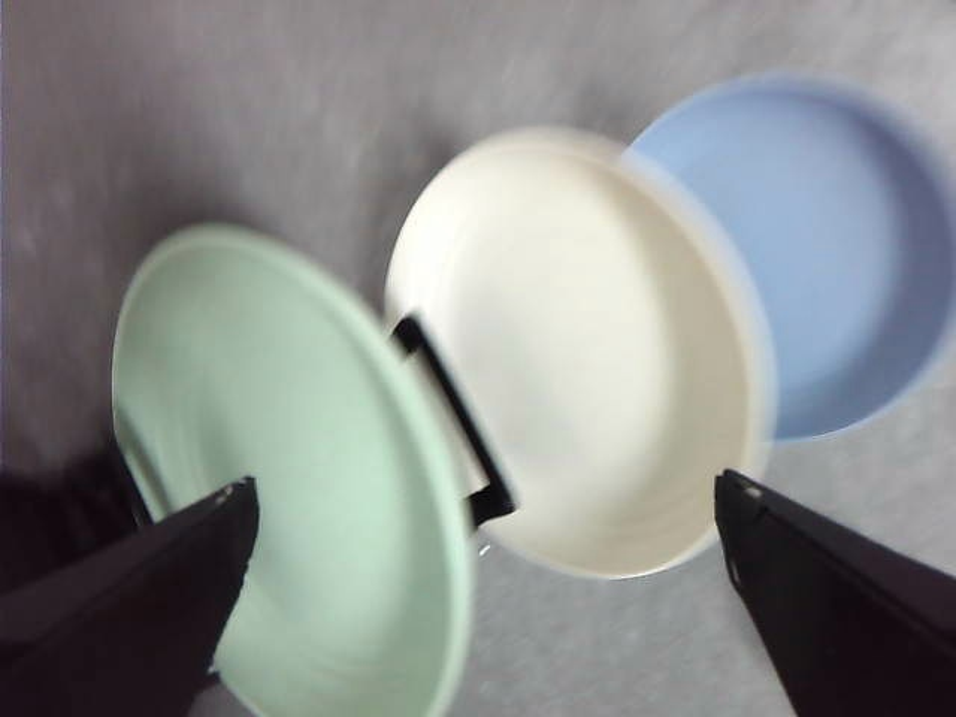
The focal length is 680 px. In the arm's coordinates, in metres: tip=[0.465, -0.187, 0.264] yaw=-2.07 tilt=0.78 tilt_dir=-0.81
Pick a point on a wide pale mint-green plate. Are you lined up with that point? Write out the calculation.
Wide pale mint-green plate: pixel (254, 369)
Spot straight below the gripper: (396, 551)
Error right in the picture ≈ -0.054 m
Error up in the picture ≈ 0.070 m
Picture right, in the arm's axes = (cos(yaw), sin(yaw)) = (cos(-2.07), sin(-2.07)) = (-0.479, -0.878)
Picture up, in the arm's axes = (-sin(yaw), cos(yaw)) = (0.878, -0.479)
Move = error right × picture right + error up × picture up = -0.054 × (-0.479, -0.878) + 0.070 × (0.878, -0.479) = (0.087, 0.014) m
New position = tip + move = (0.465, -0.187) + (0.087, 0.014) = (0.552, -0.173) m
Length of the move = √(0.087² + 0.014²) = 0.088 m
Lined up (within 0.02 m)? 0.088 ≥ 0.02, so no
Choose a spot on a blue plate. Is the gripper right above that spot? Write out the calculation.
Blue plate: pixel (828, 193)
Spot straight below the gripper: (396, 551)
Error right in the picture ≈ 0.222 m
Error up in the picture ≈ 0.190 m
Picture right, in the arm's axes = (cos(yaw), sin(yaw)) = (cos(-2.07), sin(-2.07)) = (-0.479, -0.878)
Picture up, in the arm's axes = (-sin(yaw), cos(yaw)) = (0.878, -0.479)
Move = error right × picture right + error up × picture up = 0.222 × (-0.479, -0.878) + 0.190 × (0.878, -0.479) = (0.060, -0.286) m
New position = tip + move = (0.465, -0.187) + (0.060, -0.286) = (0.525, -0.473) m
Length of the move = √(0.060² + (-0.286)²) = 0.292 m
Lined up (within 0.02 m)? 0.292 ≥ 0.02, so no
